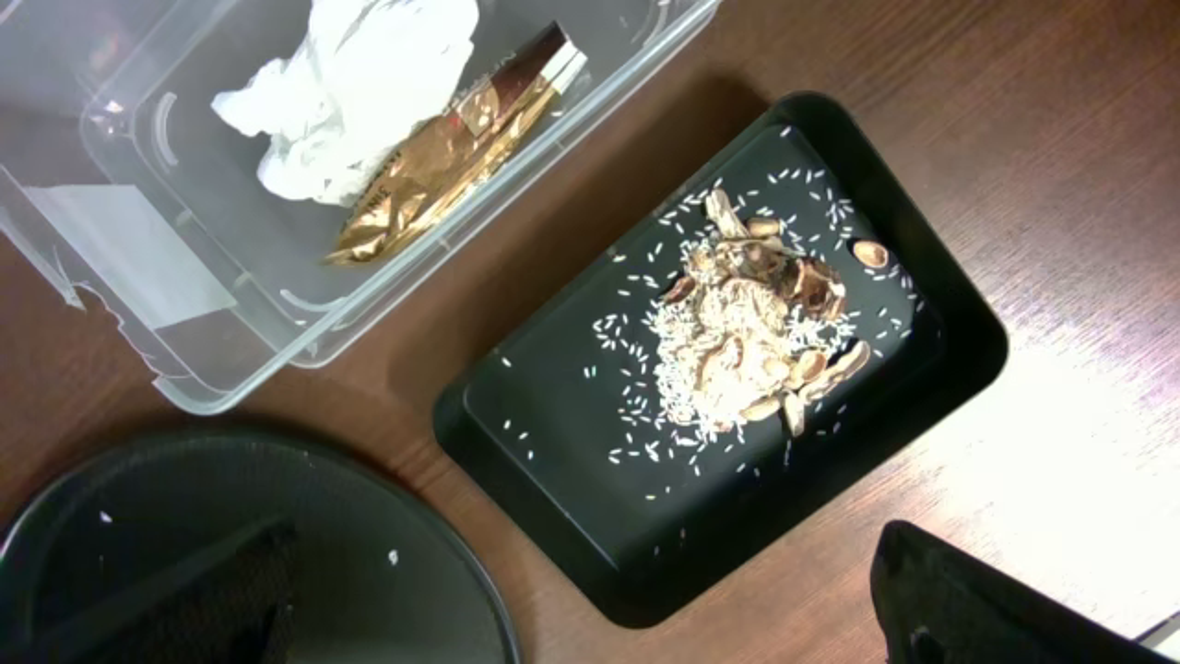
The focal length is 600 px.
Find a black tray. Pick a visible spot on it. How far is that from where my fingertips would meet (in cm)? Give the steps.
Where the fingertips would meet: pixel (583, 550), depth ≈ 9.5 cm
Black tray: pixel (646, 526), depth ≈ 38.2 cm
Ahead = object depth − fingertip depth = 38.2 − 9.5 = 28.7 cm
Right of the fingertips ≈ 3.9 cm
Down from the fingertips ≈ 9.1 cm
Distance = √(ahead² + right² + down²) = √(28.7² + 3.9² + 9.1²) = 30.4 cm
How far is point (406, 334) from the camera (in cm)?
36.4
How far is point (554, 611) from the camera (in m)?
0.399
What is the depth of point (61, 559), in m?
0.402
